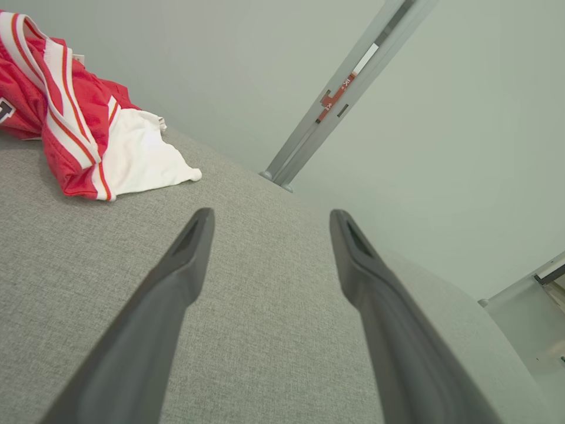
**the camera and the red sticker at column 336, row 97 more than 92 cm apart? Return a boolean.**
false

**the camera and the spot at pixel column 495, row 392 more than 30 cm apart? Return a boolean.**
true

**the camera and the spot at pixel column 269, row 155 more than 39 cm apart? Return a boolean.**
true

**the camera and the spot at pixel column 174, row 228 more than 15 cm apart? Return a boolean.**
true

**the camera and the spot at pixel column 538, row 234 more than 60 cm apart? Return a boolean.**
true

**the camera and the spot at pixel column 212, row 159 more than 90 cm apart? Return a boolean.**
false

